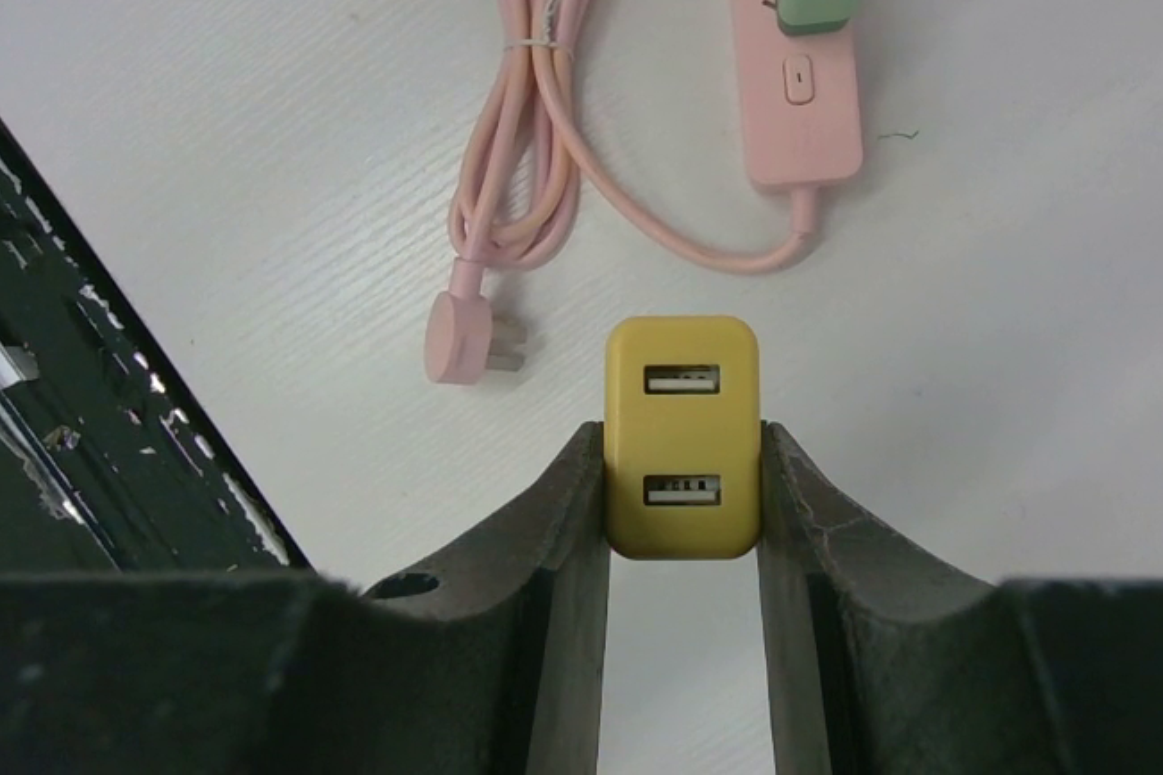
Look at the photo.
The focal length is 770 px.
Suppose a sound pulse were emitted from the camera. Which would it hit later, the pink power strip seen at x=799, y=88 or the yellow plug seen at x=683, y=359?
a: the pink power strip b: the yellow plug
a
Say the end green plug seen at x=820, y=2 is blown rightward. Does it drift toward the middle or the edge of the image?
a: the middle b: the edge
b
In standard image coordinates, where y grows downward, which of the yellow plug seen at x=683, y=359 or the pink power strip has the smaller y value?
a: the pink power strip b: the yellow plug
a
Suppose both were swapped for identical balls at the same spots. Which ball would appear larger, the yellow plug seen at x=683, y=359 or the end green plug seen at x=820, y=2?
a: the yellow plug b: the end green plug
a
